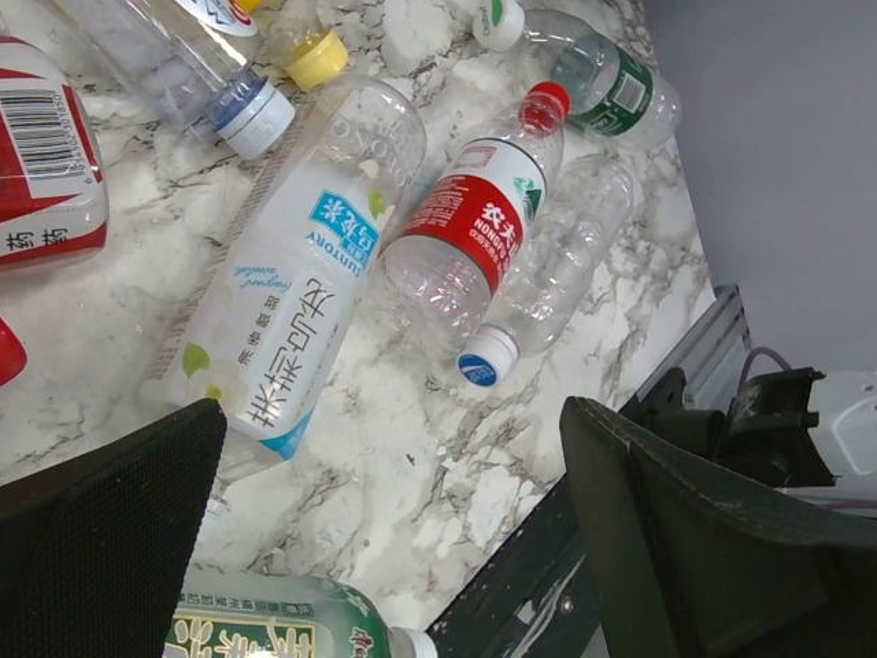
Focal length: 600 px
If the camera's axes are x right, y down, z forward, what are the coordinates of the dark green label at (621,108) relative to the camera, in mm?
159, -179, 466
From the gripper's fingertips, what is the position of the white-labelled bottle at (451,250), in mm? Axes: x right, y down, z forward.
23, -62, 150
